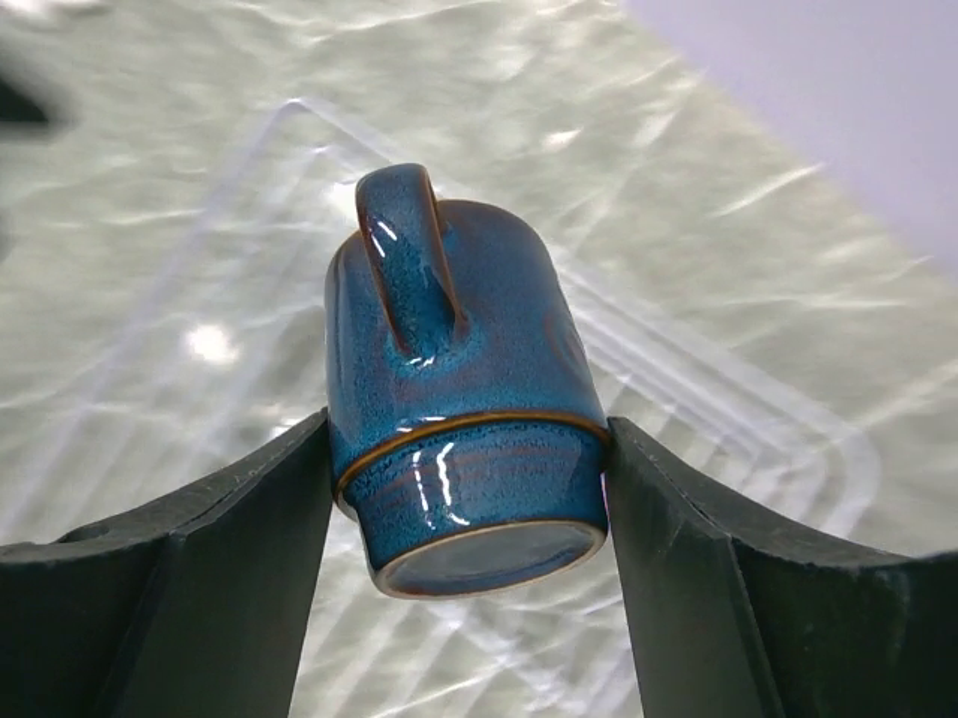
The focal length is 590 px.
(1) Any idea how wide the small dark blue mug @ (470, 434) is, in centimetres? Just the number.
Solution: 5.6
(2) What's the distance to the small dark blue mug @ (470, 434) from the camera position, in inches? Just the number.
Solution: 4.3
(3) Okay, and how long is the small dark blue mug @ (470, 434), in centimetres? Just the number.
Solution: 9.2
